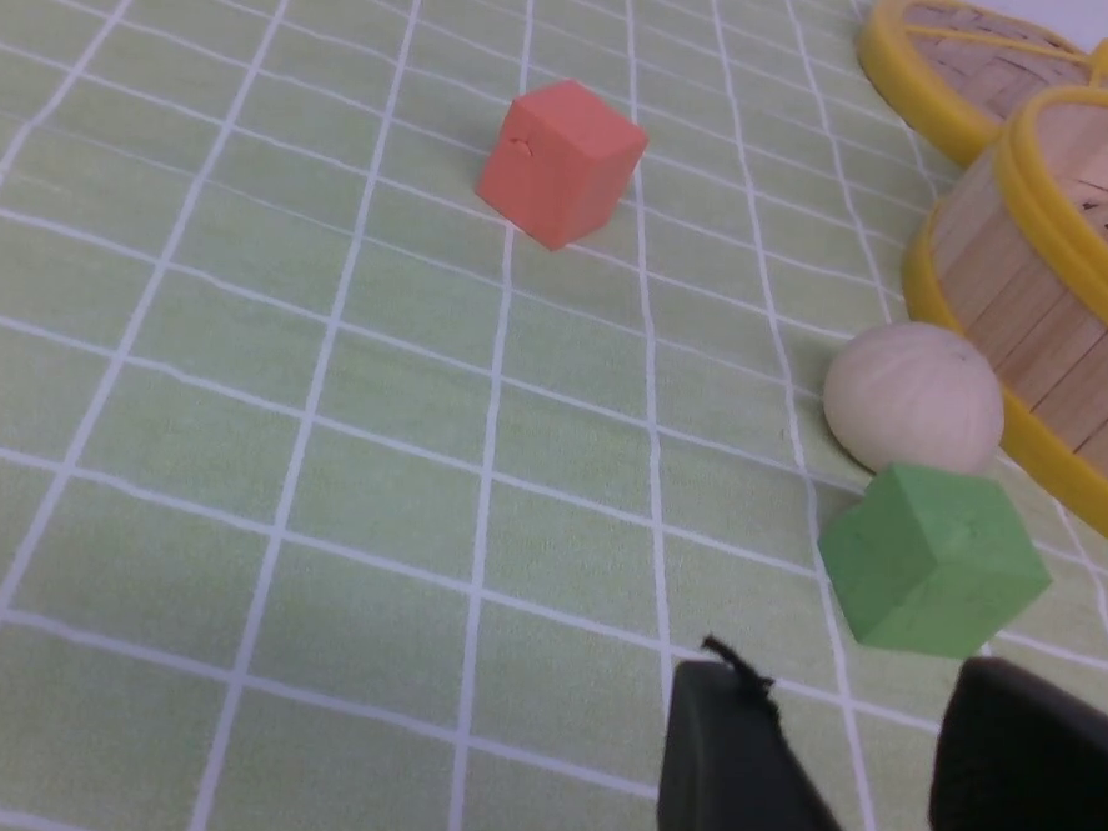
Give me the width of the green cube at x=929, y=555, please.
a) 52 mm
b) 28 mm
a
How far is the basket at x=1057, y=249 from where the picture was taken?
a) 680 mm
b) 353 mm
b
